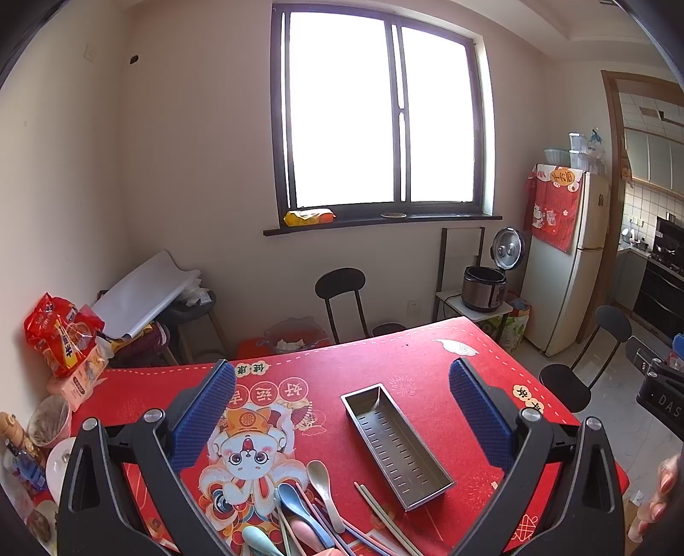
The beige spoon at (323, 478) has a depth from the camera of 365mm.
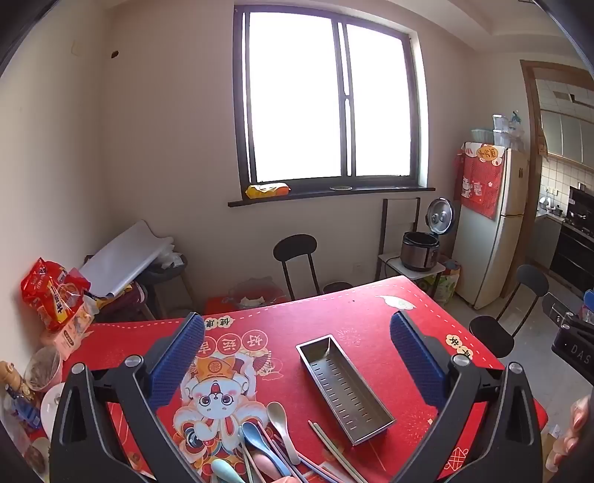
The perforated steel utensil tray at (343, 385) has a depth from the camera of 440mm.
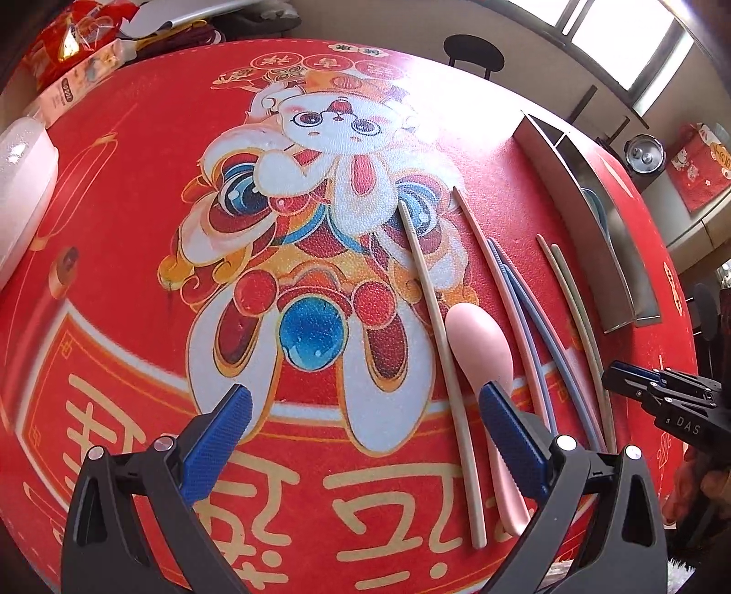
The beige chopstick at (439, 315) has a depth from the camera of 153mm.
